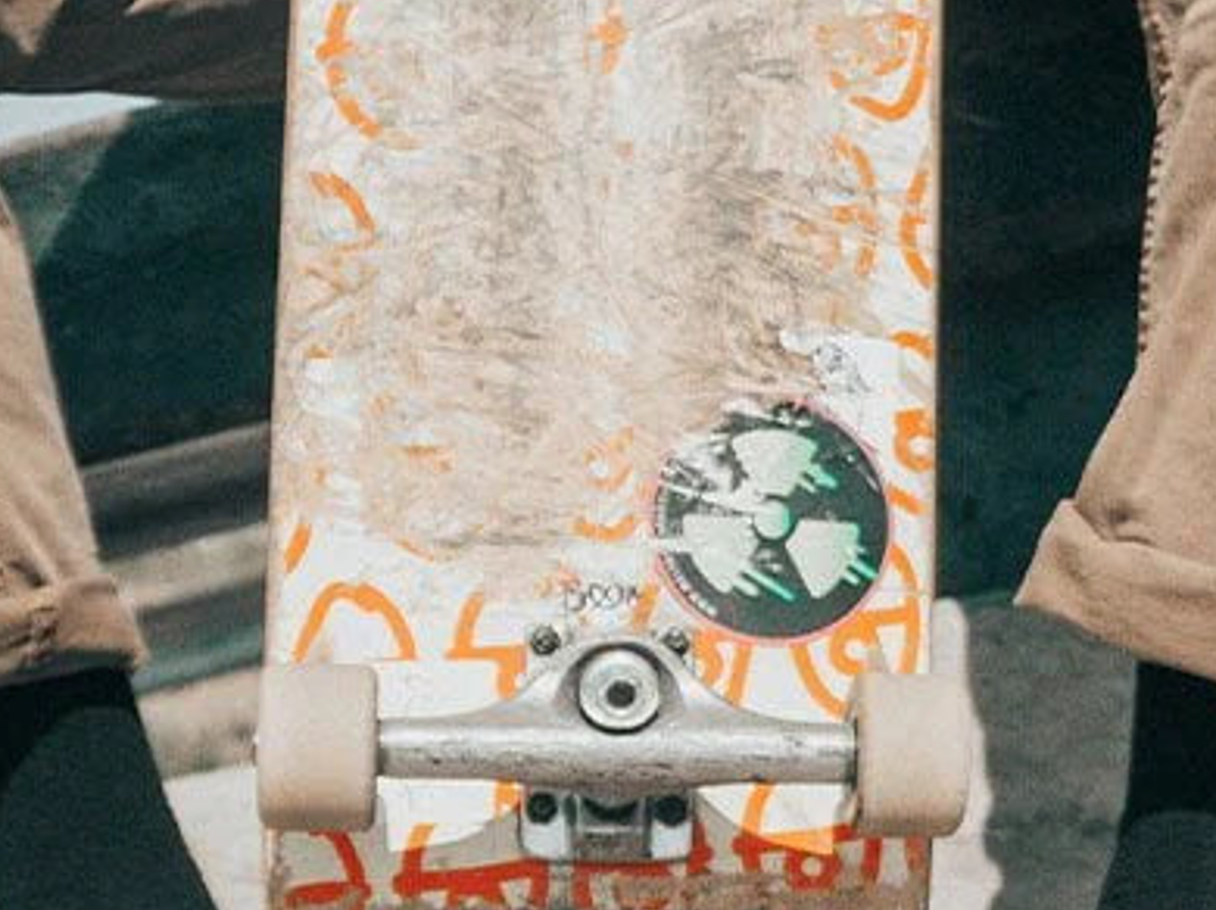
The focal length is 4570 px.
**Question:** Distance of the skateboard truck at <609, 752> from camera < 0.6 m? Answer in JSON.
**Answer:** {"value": false}

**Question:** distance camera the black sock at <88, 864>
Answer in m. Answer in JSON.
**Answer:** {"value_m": 1.5}

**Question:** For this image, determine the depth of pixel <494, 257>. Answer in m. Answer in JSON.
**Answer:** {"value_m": 1.5}

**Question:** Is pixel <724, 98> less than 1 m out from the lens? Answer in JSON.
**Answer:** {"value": false}

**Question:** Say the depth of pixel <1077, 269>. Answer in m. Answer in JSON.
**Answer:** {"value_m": 1.8}

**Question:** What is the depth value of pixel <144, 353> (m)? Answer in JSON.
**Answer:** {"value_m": 1.9}

